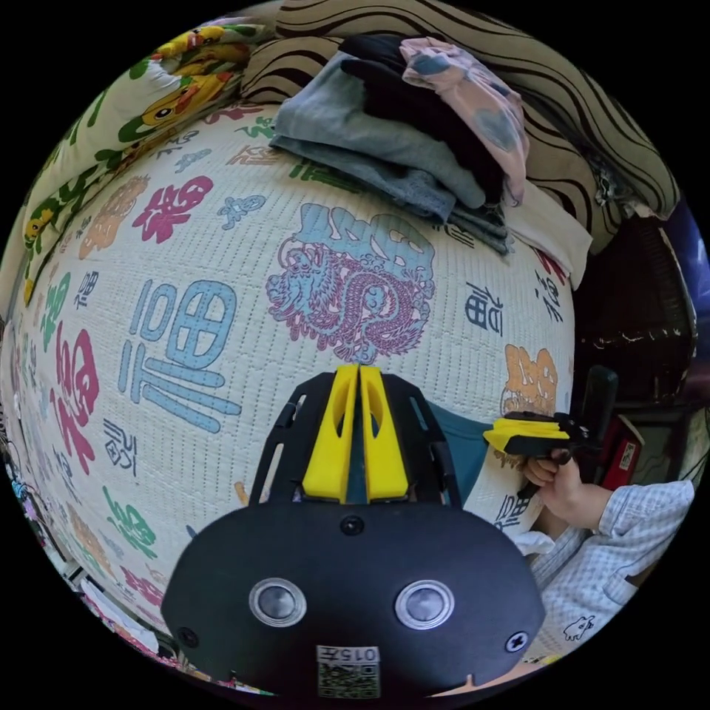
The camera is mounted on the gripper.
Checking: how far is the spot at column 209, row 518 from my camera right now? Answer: About 0.167 metres from the camera.
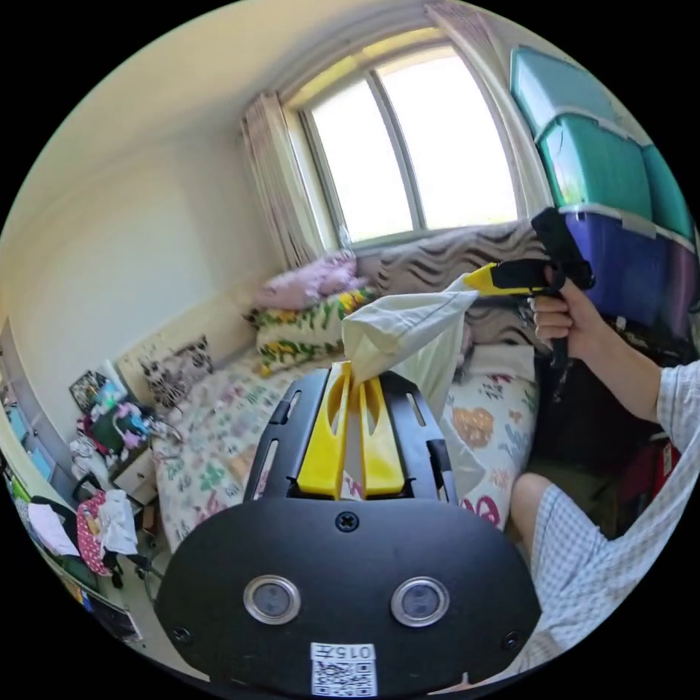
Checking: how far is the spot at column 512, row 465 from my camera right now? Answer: About 0.585 metres from the camera.
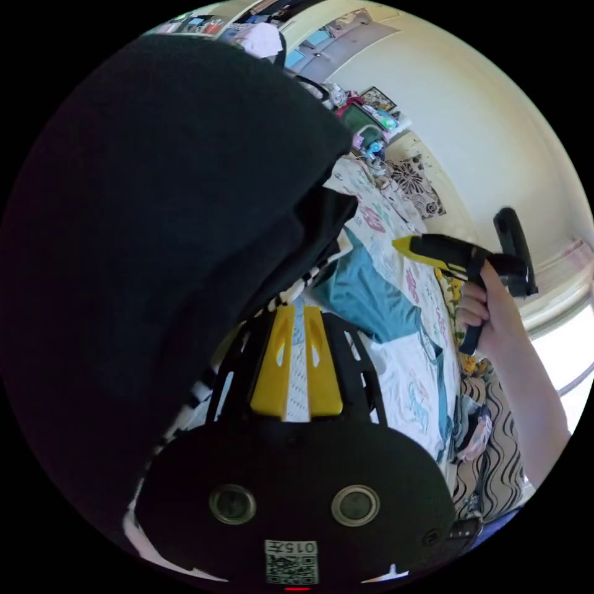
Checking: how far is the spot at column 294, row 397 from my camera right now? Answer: About 0.183 metres from the camera.
